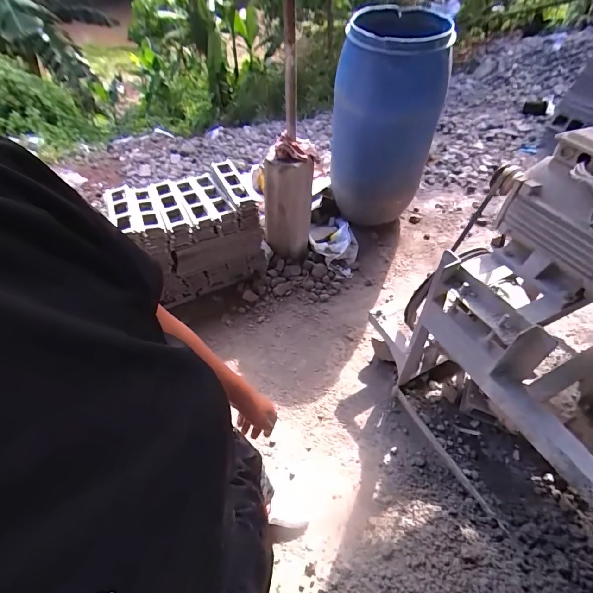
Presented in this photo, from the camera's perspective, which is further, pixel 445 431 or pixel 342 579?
pixel 445 431

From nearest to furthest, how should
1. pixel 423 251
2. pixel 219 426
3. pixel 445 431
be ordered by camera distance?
pixel 219 426 → pixel 445 431 → pixel 423 251

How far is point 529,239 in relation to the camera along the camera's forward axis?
3.051 ft

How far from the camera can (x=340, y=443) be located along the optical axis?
1.391 meters

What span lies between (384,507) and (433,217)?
1695mm

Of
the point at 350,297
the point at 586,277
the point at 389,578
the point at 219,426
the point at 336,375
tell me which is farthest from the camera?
the point at 350,297

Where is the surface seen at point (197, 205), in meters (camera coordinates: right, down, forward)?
(-0.423, -0.386, 1.583)

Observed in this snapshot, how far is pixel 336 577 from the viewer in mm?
1097

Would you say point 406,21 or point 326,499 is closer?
point 326,499

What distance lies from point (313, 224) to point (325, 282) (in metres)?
0.525

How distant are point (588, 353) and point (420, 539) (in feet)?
2.363

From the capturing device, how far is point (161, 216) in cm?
155.2

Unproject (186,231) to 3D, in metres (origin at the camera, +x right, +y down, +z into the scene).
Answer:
(-0.436, -0.259, 1.478)

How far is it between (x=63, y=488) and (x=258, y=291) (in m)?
1.680

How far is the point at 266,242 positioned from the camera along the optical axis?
1931mm

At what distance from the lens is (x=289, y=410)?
4.838 ft

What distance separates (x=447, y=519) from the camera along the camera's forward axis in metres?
1.166

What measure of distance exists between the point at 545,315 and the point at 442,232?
54.62 inches

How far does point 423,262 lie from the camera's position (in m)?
2.022

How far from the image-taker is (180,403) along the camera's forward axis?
26.8 centimetres

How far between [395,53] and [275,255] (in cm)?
102.6

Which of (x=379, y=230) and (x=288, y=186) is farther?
(x=379, y=230)

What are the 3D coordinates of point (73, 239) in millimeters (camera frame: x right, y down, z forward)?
(-144, -37, 239)
